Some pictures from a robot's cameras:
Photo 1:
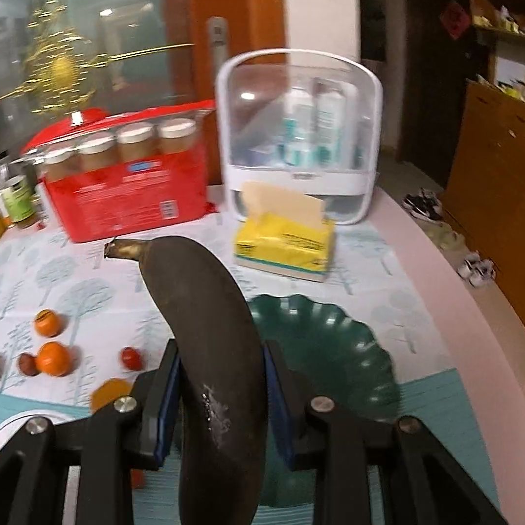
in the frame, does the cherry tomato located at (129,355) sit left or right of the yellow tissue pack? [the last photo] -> left
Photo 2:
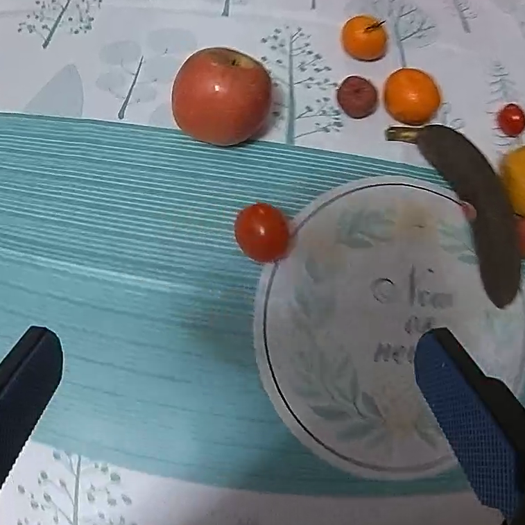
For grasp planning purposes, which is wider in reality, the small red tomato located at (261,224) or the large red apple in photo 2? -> the large red apple
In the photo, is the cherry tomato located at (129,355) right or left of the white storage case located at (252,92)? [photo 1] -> left
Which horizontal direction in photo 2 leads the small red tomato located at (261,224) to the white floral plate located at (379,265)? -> right
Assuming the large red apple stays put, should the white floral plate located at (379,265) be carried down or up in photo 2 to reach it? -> up
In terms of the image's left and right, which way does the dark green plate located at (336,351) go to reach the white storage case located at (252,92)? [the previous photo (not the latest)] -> left
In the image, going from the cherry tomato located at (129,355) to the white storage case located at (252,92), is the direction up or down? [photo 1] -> up
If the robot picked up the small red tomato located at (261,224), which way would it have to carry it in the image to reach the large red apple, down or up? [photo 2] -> up
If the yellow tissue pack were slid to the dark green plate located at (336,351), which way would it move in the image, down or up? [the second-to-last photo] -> down
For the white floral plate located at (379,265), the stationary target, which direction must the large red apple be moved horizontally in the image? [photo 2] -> right
